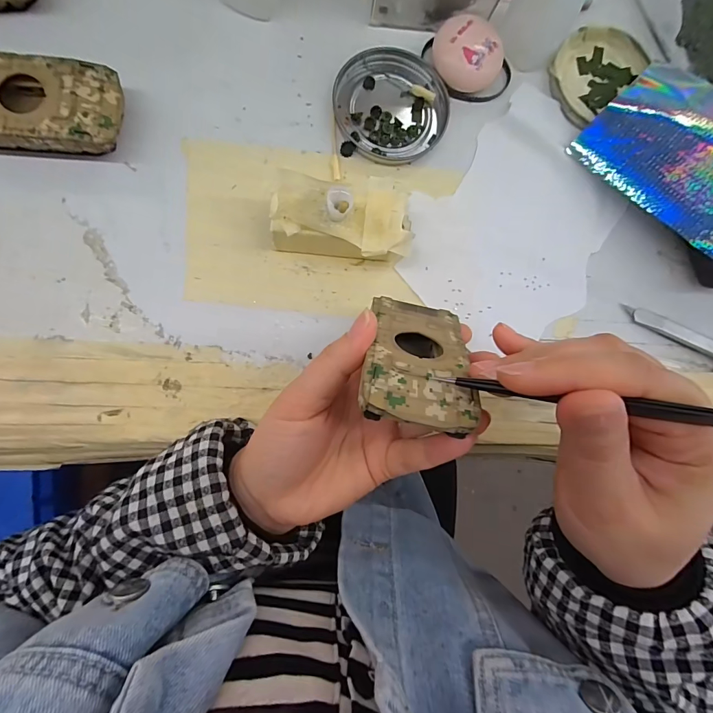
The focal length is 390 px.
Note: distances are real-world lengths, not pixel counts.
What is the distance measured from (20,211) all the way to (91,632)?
237mm

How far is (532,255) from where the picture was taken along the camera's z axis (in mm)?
279

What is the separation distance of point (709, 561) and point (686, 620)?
32 millimetres

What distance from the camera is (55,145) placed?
0.23 m

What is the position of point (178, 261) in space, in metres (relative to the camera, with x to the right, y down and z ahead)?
(-0.113, -0.061, 0.245)

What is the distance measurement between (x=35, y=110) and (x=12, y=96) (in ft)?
0.05

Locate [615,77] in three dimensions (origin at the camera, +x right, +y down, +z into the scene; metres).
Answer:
(0.197, -0.213, 0.300)

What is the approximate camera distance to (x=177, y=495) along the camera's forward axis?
192mm

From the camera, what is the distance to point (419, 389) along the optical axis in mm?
161

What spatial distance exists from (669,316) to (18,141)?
43.7 centimetres

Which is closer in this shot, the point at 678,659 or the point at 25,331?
the point at 678,659

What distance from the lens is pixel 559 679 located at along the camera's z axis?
0.19m

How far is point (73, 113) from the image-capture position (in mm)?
223

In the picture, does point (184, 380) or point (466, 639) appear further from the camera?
point (184, 380)

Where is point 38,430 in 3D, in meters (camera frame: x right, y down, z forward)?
(-0.186, 0.043, 0.225)

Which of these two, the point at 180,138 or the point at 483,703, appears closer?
the point at 483,703

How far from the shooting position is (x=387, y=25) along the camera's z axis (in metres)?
0.28

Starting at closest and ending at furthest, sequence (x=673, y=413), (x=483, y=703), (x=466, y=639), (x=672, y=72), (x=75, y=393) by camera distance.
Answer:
1. (x=673, y=413)
2. (x=483, y=703)
3. (x=466, y=639)
4. (x=75, y=393)
5. (x=672, y=72)

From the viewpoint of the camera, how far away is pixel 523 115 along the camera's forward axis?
0.938 ft

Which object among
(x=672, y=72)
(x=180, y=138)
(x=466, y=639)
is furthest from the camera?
(x=672, y=72)

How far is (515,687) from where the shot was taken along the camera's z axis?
17.8 cm

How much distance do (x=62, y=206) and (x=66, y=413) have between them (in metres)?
0.13

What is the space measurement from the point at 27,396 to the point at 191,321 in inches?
3.91
